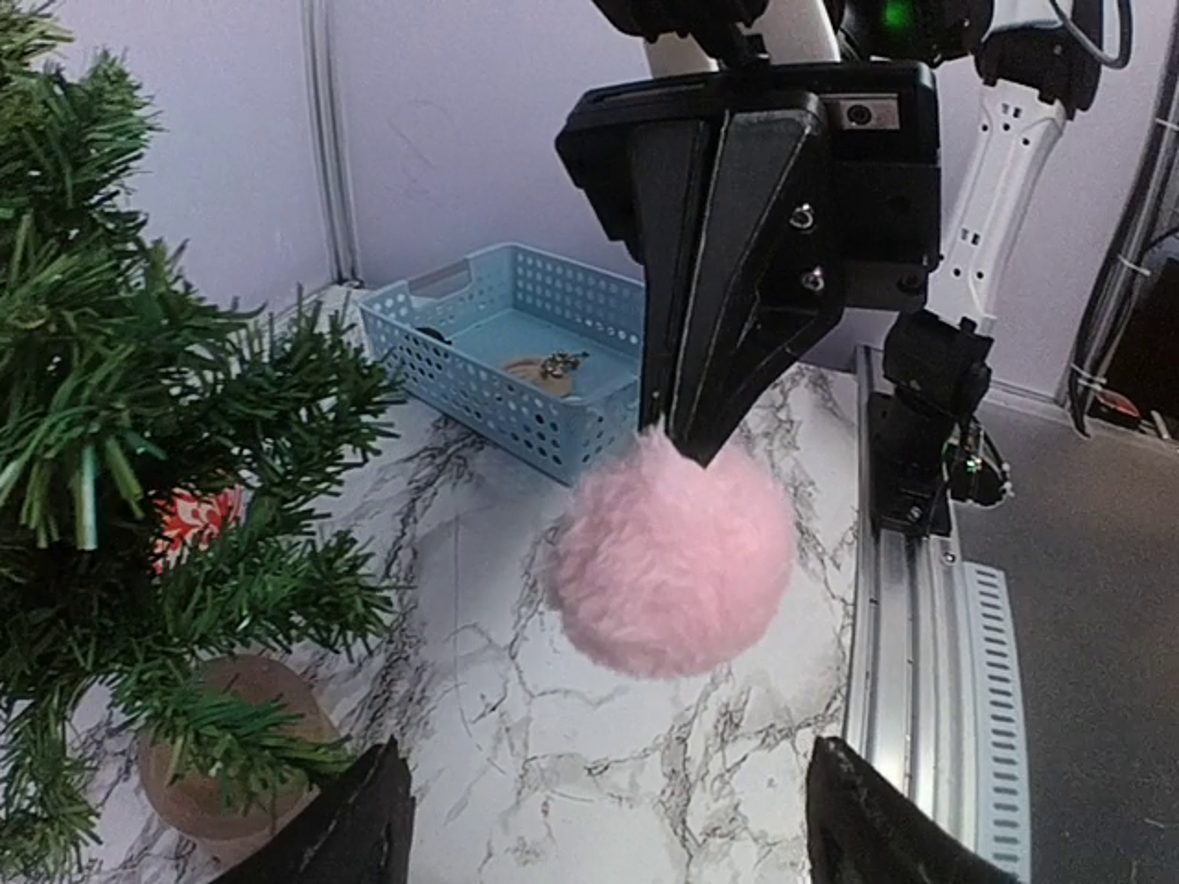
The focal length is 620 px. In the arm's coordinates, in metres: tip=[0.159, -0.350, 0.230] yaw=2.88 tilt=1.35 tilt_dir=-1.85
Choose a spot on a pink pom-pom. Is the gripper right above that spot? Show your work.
Pink pom-pom: at (673, 560)
Spot straight below the gripper: below the image
Offset right in the image ≈ 0.011 m
Offset up in the image ≈ 0.035 m
Image right, in the arm's axes = (cos(yaw), sin(yaw)) = (cos(2.88), sin(2.88)) = (-0.966, 0.259)
Image up, in the arm's axes = (-sin(yaw), cos(yaw)) = (-0.259, -0.966)
Move = offset right * image right + offset up * image up = 0.011 * (-0.966, 0.259) + 0.035 * (-0.259, -0.966) = (-0.020, -0.031) m
New position = tip + move = (0.159, -0.350) + (-0.020, -0.031) = (0.139, -0.381) m
Distance to move = sqrt((-0.020)^2 + (-0.031)^2) = 0.037 m
Lined up (within 0.02 m)? 0.037 >= 0.02, so no
